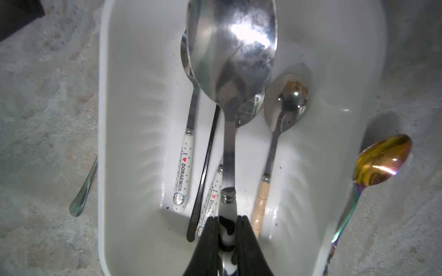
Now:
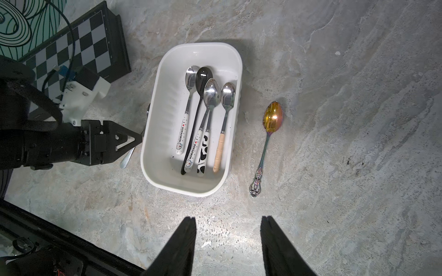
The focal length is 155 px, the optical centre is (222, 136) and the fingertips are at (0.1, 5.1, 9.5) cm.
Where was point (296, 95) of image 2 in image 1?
[434, 114]
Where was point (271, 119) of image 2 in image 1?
[378, 172]
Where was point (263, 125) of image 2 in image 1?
[356, 174]
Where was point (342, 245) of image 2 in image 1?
out of view
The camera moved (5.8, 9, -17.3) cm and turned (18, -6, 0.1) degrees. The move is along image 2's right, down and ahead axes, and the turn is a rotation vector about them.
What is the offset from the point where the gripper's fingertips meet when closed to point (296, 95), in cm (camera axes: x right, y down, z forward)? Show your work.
Match in image 1: (434, 114)
Lens distortion: small
Without the rotation = (434, 114) rotated by (-18, 6, -0.1) degrees = (489, 163)
Disparity in x = 489 - 296 = 193 px
Pixels from centre = 489 - 222 = 267 px
Depth = (focal length * move right - pixels from centre * move ahead) / disparity = (155 * 5.8 - 267 * (-17.3)) / 193 = (899 - (-4619.1)) / 193 = 5518.1 / 193 = 28.6 cm
Right of the camera: about 13.6 cm
Down from the camera: about -7.0 cm
From the fingertips = (right, down, depth) - fingertips = (13.6, -7.0, 28.6) - (0.1, 5.1, 9.5) = (13.5, -12.1, 19.1) cm
Between the fingers? no
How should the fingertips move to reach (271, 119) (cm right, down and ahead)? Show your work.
Match in image 1: (378, 172)
Lens distortion: small
Without the rotation = (378, 172) rotated by (-18, 6, -0.1) degrees = (443, 239)
Disparity in x = 443 - 271 = 172 px
Pixels from centre = 443 - 222 = 221 px
Depth = (focal length * move right - pixels from centre * move ahead) / disparity = (155 * 5.8 - 221 * (-17.3)) / 172 = (899 - (-3823.3)) / 172 = 4722.3 / 172 = 27.5 cm
Right of the camera: about 8.6 cm
Down from the camera: about -2.8 cm
From the fingertips = (right, down, depth) - fingertips = (8.6, -2.8, 27.5) - (0.1, 5.1, 9.5) = (8.5, -7.9, 18.0) cm
Between the fingers? no
